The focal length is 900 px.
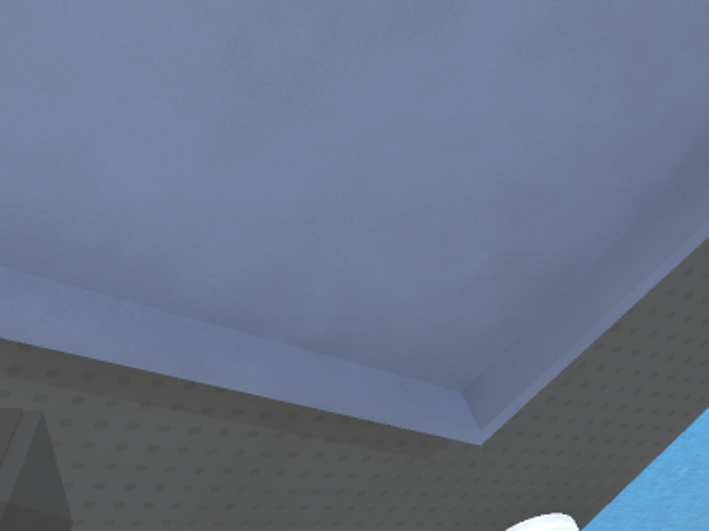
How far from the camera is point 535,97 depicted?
0.200 m

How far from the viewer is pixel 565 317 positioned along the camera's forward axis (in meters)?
0.253

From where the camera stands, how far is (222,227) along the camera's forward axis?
199mm

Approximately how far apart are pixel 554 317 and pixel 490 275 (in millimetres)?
29

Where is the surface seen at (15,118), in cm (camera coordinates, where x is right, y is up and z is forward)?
(-6.2, 2.7, 16.5)

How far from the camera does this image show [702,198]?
9.05 inches

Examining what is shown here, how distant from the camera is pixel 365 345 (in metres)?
0.244

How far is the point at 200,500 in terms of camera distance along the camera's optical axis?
0.278 metres

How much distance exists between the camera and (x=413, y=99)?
19.0 cm

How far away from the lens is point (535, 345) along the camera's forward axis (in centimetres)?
25.8

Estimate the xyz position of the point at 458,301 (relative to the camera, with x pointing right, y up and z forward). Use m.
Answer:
(0.028, -0.010, 0.243)
